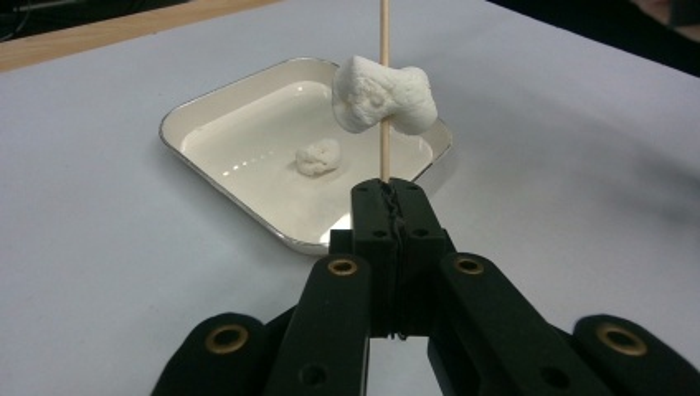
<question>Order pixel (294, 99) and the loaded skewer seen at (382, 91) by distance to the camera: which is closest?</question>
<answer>Going with the loaded skewer seen at (382, 91).</answer>
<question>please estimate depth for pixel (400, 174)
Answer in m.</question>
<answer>0.240 metres from the camera.</answer>
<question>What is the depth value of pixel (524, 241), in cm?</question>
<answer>Somewhere near 21.5 centimetres.</answer>
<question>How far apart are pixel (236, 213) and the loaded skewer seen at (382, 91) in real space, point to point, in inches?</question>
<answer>Roughly 4.6 inches in a straight line.</answer>
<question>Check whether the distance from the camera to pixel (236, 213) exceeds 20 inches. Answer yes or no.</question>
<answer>No.</answer>
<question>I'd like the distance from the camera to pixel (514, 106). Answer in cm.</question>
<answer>About 31.8 centimetres.</answer>
